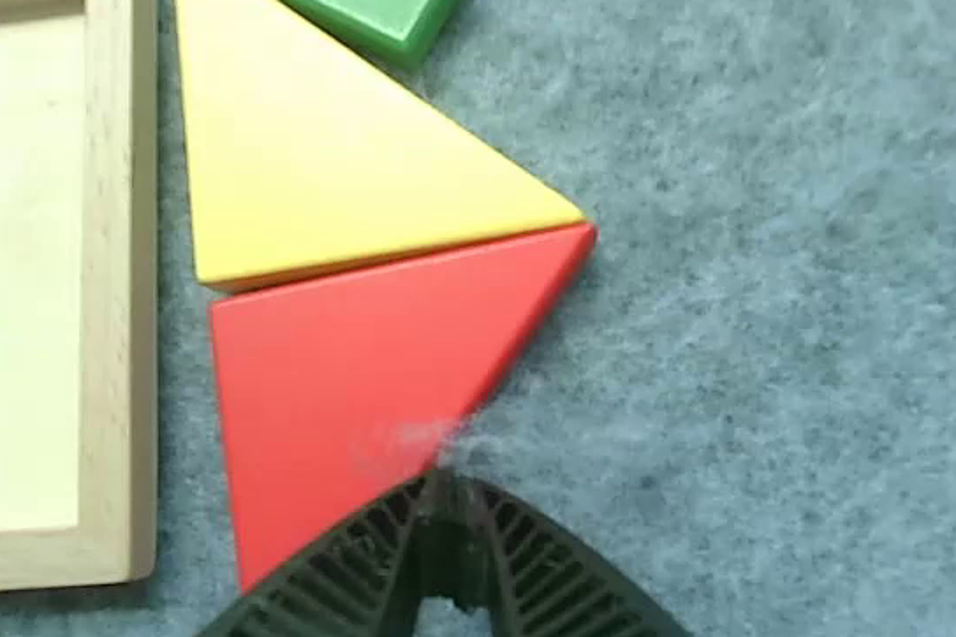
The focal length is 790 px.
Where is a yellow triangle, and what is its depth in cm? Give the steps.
Position in the image: (321, 168)
Opposite edges: (234, 288), (382, 74)
Span in the image = √((382 − 234)² + (288 − 74)²) = 260 px
True span ≈ 4.6 cm
Depth = focal length × true span ÷ span in the image = 790 × 4.6 ÷ 260 = 14.0 cm
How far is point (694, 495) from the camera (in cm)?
13.4
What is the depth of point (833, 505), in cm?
13.2
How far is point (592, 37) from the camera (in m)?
0.149
